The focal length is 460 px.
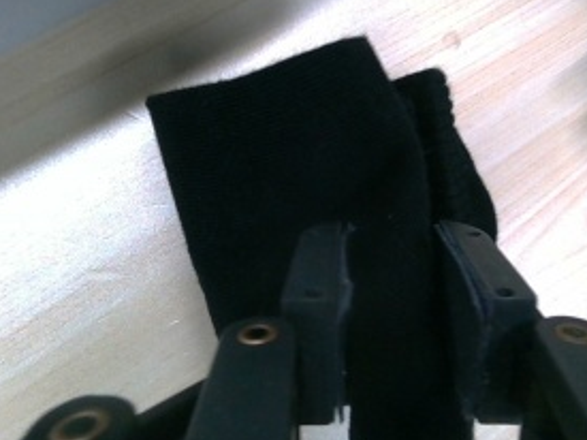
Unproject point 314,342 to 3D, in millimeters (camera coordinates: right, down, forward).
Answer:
(4, 20, 74)

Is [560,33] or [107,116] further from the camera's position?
[560,33]

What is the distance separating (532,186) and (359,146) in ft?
0.27

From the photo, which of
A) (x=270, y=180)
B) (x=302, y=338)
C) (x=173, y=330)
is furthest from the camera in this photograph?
(x=173, y=330)

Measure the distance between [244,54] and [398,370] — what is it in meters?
0.10

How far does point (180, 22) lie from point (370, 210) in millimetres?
75

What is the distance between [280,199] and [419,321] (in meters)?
0.04

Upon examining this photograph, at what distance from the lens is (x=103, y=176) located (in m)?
0.13

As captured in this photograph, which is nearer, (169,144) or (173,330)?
(169,144)

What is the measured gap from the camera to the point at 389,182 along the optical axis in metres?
0.11

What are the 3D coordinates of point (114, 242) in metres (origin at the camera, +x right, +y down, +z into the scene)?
(-0.048, 0.006, 0.133)

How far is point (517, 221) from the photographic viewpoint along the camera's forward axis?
0.15 meters

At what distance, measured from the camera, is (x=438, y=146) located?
0.12 meters

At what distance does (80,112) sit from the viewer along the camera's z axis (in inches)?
5.12

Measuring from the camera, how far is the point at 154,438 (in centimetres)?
6.5

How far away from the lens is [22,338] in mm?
130

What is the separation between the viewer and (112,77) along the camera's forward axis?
13.1 centimetres

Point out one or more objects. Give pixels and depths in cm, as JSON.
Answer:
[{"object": "cloth", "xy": [321, 189], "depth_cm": 11.2}]
